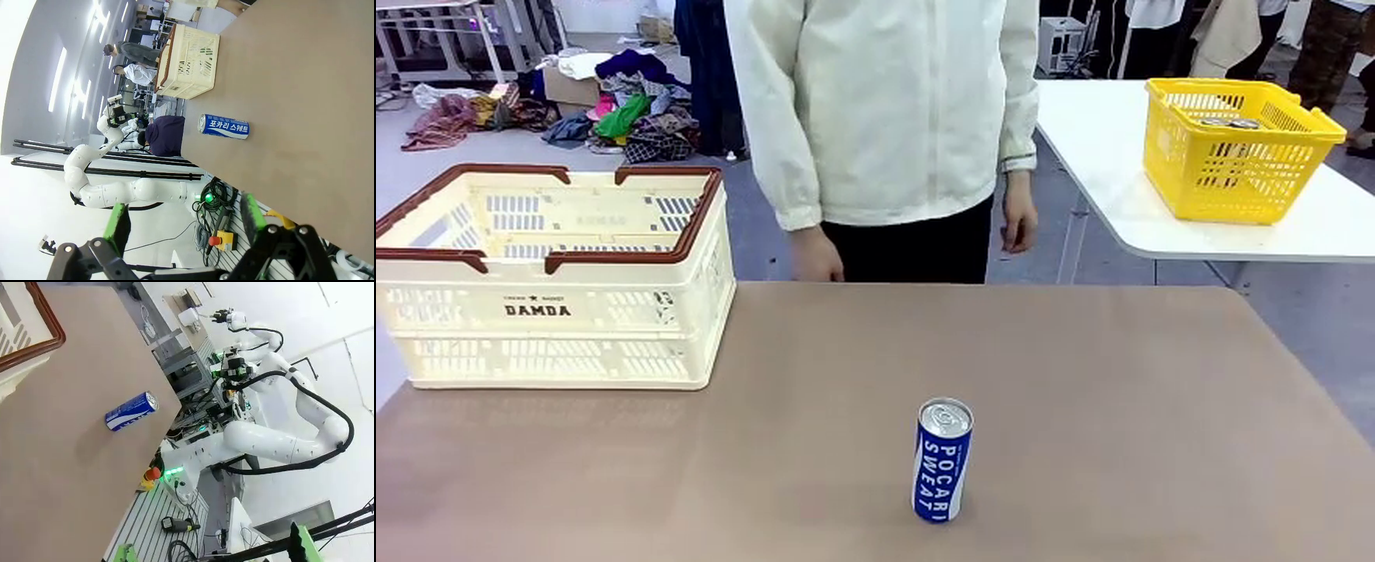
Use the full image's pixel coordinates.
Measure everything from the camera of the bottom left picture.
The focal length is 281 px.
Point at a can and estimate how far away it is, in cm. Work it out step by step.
Location: (130, 412)
Edge pixels: (126, 402), (136, 421)
Size in the image = √((136 − 126)² + (421 − 402)²) = 21 px
Actual size ≈ 5.1 cm
Distance = focal length × actual size ÷ size in the image = 281 × 5.1 ÷ 21 = 68.2 cm
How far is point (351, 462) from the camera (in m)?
3.656
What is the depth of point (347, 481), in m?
3.455
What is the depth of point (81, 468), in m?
0.543
